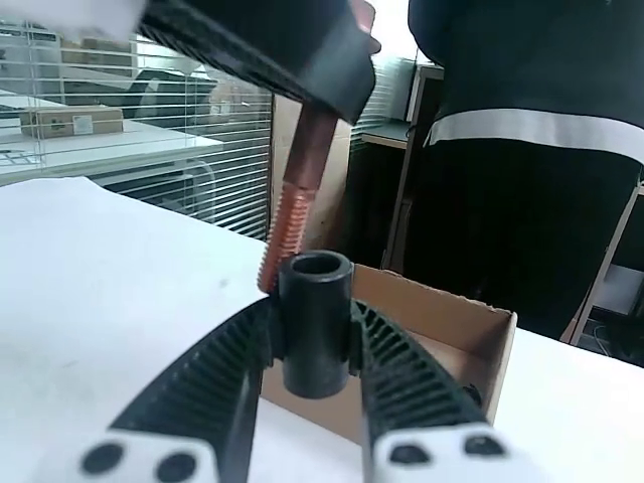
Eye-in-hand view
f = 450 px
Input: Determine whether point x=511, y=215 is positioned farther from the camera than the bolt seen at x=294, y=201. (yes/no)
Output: yes
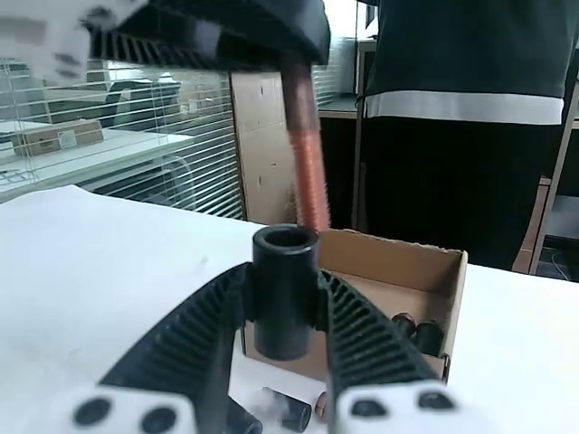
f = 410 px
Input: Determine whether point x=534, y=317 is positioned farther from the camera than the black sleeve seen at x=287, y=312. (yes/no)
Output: yes
